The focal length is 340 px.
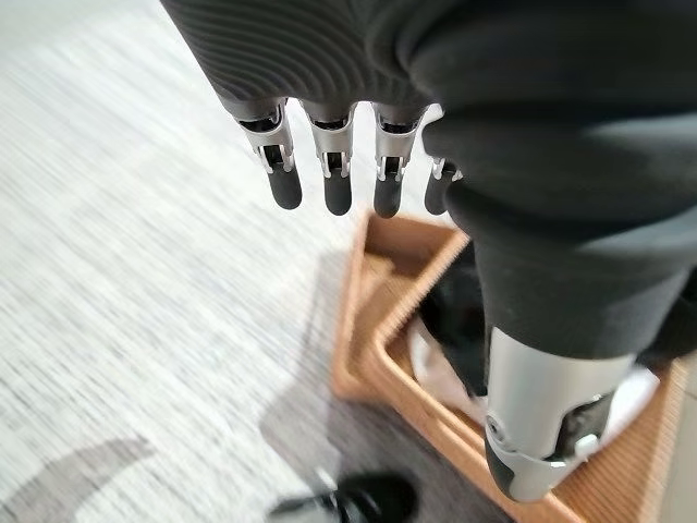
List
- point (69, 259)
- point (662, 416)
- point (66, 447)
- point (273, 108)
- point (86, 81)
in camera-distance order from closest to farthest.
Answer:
point (273, 108)
point (662, 416)
point (66, 447)
point (69, 259)
point (86, 81)

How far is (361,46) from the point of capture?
0.213ft

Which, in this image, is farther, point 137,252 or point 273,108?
point 137,252

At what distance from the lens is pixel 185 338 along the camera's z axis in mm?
512

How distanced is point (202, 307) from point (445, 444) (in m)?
0.402

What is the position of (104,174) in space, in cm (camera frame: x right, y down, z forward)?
(-45.3, -19.1, 61.6)

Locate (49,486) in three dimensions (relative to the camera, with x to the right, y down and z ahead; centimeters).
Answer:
(-37.4, 25.2, 41.2)

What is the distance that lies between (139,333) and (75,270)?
153 mm

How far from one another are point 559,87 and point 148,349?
1.883 ft

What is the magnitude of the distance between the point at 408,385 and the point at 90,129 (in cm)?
76.0

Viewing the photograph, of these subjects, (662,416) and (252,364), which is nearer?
(662,416)

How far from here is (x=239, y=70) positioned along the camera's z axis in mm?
83

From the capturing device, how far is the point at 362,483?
447mm

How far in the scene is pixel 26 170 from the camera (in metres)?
0.597

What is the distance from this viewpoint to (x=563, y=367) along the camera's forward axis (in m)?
0.065

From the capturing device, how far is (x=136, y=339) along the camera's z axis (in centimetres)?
50.2

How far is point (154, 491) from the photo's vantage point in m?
0.425
